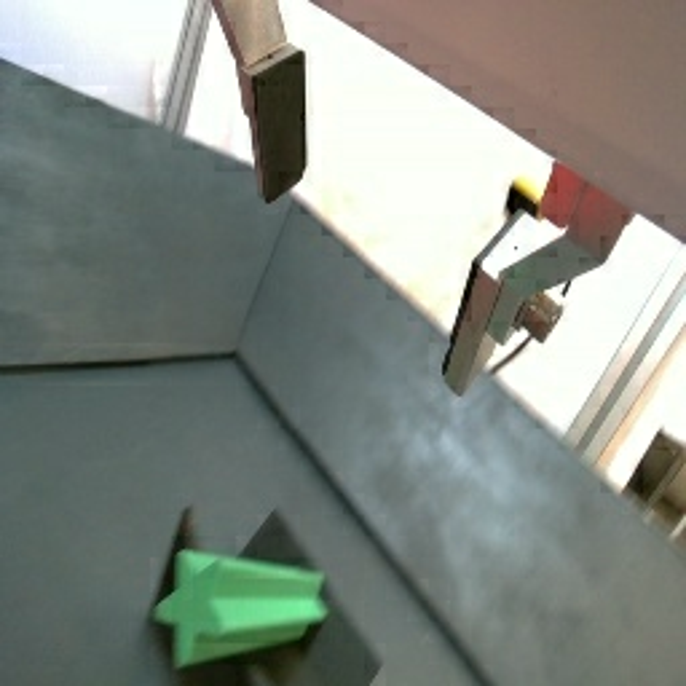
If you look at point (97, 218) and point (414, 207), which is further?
point (414, 207)

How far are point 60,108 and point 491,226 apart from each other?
1.714 feet

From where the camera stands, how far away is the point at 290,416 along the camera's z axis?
0.503 metres

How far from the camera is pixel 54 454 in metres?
0.324

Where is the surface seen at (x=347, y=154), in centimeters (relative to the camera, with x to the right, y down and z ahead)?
(2.0, -24.2, 70.3)

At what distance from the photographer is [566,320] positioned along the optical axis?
21.32 inches

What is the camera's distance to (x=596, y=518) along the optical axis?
420mm

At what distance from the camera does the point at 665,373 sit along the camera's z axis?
18.41 inches

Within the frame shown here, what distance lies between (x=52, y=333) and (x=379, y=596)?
13.81 inches

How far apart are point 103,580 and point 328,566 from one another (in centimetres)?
18.7

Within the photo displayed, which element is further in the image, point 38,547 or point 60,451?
point 60,451

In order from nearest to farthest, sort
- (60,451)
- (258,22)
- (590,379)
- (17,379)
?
(258,22), (60,451), (17,379), (590,379)

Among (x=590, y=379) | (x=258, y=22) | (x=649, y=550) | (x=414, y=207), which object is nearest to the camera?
(x=258, y=22)

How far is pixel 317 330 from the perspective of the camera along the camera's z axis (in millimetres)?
549

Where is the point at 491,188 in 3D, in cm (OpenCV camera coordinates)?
(22.0, -16.5, 58.5)

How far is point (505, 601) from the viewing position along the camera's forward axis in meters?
0.397

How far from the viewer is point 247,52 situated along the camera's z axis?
4.83 inches

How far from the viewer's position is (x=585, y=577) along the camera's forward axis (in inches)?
15.69

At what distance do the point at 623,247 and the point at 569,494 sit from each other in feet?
0.797

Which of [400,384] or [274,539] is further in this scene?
[400,384]

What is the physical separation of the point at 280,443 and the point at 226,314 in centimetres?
15.2

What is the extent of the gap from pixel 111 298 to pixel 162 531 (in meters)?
0.199

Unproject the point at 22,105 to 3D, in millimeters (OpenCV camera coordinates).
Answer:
(-282, -163, 376)
